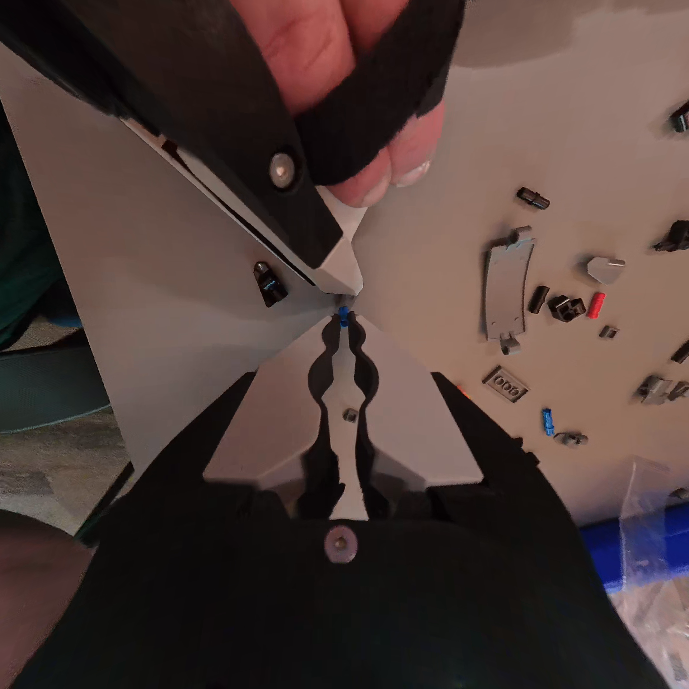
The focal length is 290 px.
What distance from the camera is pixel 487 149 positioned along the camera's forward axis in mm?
135

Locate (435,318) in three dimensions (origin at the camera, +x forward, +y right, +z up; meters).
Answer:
(0.173, 0.054, 0.015)

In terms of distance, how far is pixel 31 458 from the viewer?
4.094 ft

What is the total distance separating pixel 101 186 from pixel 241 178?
13.4 centimetres

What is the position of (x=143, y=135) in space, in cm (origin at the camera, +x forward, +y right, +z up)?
(8.2, -5.7, 5.9)

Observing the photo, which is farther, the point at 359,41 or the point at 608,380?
the point at 608,380

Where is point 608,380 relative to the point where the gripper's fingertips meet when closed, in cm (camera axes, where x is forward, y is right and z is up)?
(4.9, 18.3, -4.0)

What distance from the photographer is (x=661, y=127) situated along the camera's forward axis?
135 millimetres

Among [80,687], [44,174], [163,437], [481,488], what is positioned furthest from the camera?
[163,437]

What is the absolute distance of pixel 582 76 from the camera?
0.410 feet

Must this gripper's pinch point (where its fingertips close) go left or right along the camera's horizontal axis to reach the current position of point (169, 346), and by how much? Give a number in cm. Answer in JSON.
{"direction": "left", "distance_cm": 10.3}

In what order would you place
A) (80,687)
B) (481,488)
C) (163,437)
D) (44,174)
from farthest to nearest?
(163,437), (44,174), (481,488), (80,687)

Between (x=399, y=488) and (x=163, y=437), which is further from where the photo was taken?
(x=163, y=437)

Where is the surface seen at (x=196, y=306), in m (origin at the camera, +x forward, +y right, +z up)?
(0.160, -0.082, 0.021)

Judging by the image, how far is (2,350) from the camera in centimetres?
31.5

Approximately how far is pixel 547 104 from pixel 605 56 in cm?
2.6

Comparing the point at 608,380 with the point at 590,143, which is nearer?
the point at 590,143

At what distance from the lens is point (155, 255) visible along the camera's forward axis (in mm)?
147

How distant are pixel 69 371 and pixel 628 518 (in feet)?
1.785

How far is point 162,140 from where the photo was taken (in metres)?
0.079

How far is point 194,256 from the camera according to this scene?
149 mm

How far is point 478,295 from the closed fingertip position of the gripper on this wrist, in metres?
0.080

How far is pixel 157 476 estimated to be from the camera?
64mm

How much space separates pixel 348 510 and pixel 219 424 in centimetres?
21.5

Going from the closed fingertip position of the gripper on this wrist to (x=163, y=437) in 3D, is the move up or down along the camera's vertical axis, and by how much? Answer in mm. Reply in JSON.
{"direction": "down", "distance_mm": 79}

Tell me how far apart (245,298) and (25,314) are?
318 mm

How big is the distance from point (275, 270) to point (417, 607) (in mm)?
144
